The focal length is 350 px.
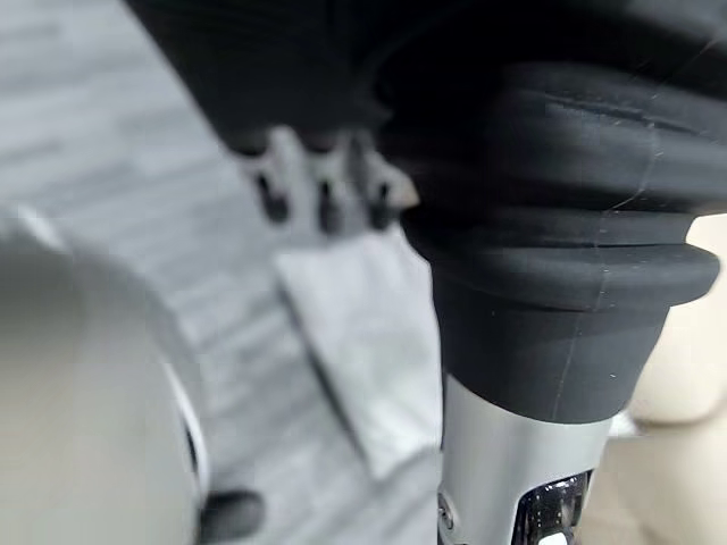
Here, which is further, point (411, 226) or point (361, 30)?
point (411, 226)

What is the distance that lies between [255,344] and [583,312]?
1.894ft

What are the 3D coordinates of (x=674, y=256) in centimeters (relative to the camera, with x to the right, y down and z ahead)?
(6.1, -0.7, 7.1)

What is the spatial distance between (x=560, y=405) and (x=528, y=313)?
26 millimetres

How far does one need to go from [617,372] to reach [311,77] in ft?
0.301

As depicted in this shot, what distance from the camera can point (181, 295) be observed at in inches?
22.69

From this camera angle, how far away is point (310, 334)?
0.588 metres

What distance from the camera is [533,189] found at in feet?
0.209

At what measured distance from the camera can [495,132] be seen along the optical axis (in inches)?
2.45

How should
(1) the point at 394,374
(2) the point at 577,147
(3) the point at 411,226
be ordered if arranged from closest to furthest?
(2) the point at 577,147
(3) the point at 411,226
(1) the point at 394,374

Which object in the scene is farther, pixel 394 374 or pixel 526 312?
pixel 394 374

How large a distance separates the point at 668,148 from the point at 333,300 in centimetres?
52.9

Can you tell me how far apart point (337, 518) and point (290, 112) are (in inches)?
26.29

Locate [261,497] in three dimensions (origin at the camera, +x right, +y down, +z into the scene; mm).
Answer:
(-172, 321, 559)

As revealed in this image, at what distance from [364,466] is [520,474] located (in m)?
0.596

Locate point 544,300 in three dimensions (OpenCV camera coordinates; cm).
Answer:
(3.4, 0.1, 7.1)

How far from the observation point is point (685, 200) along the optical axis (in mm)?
65

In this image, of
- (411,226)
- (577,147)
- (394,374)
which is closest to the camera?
(577,147)

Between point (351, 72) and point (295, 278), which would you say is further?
point (295, 278)

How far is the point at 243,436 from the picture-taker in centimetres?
55.9

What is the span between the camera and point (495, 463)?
0.307 ft

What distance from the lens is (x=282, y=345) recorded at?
60.4 centimetres

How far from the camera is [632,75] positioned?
2.20 inches
